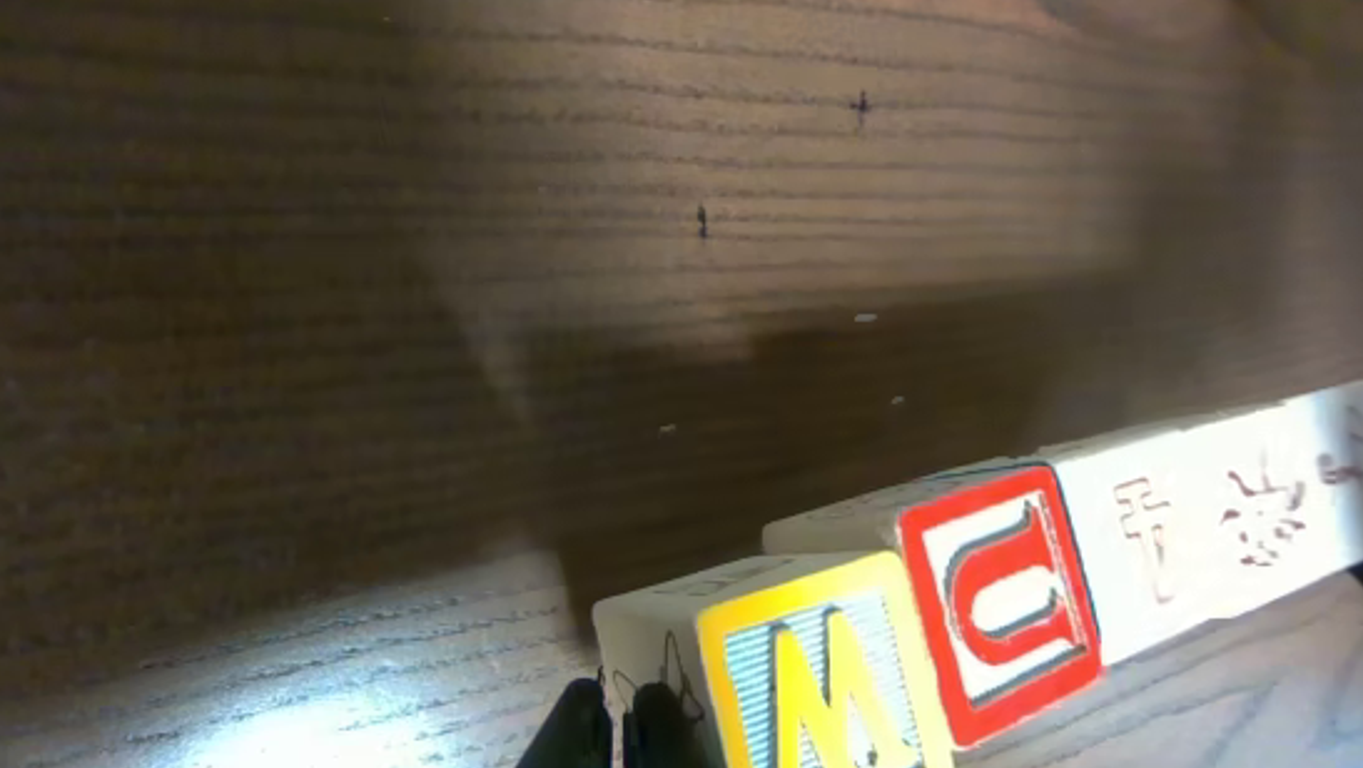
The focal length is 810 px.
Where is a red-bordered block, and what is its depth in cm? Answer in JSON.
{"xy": [985, 537], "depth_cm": 10.4}
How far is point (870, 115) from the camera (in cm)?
14.1
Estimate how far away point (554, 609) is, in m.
0.125
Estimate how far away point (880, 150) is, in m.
0.144
